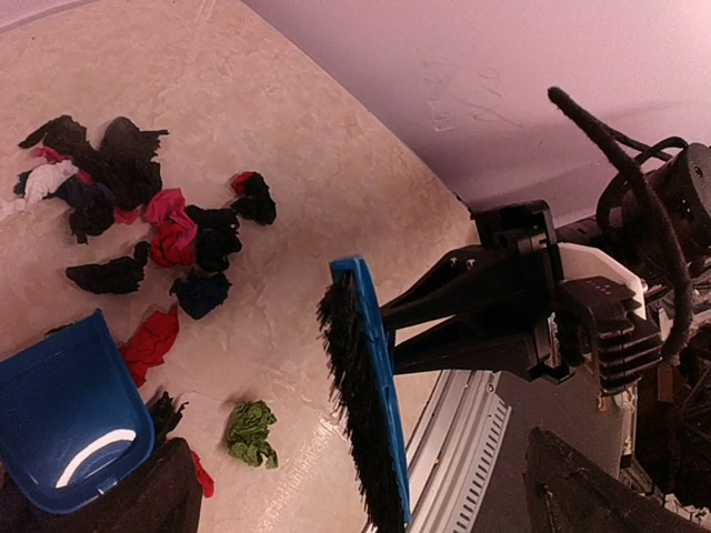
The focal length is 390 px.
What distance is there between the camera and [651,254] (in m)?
0.180

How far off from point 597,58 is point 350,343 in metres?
0.594

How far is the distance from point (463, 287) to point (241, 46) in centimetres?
52.5

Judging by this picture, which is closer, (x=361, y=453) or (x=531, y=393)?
(x=361, y=453)

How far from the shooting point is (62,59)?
33.1 centimetres

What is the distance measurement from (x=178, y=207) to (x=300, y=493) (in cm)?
27.8

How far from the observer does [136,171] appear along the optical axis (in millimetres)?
311

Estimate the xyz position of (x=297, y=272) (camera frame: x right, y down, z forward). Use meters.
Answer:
(-0.060, 0.005, 0.396)

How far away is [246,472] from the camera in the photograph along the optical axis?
0.281 m

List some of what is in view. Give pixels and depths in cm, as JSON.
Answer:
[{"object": "glossy blue plastic dustpan", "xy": [56, 412], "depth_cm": 20.8}, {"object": "marbled beige table", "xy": [279, 100], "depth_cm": 49.9}]

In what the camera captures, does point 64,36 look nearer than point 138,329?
No

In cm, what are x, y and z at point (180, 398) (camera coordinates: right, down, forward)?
(-14.1, 10.4, 28.1)

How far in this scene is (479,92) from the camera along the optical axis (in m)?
0.575

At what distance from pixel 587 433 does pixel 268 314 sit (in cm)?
58.1

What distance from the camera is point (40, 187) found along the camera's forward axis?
0.256 metres

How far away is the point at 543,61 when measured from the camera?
0.490 metres

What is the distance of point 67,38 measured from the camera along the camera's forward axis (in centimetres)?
34.3

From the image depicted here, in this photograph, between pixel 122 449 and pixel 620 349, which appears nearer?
pixel 620 349
